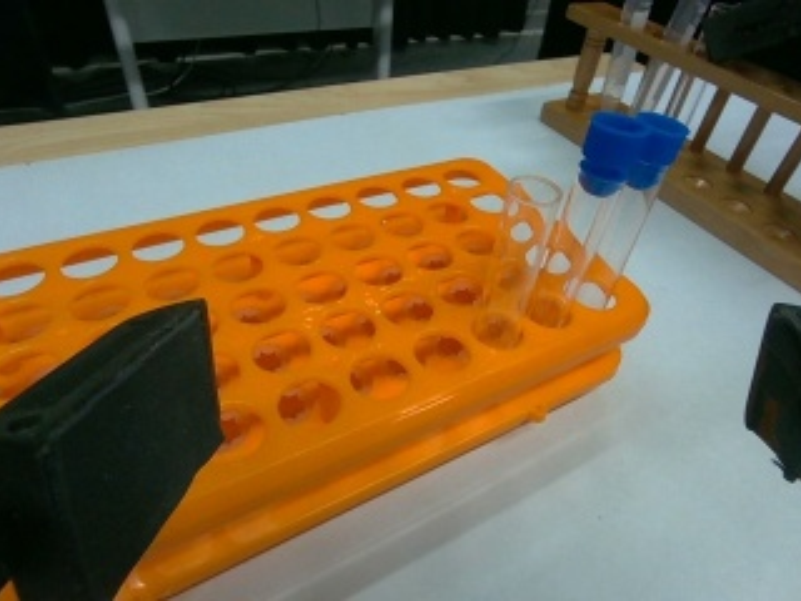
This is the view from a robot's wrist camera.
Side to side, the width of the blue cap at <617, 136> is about 0.6 in.
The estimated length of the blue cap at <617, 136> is 0.9 in.
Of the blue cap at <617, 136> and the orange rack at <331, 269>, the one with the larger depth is the orange rack.
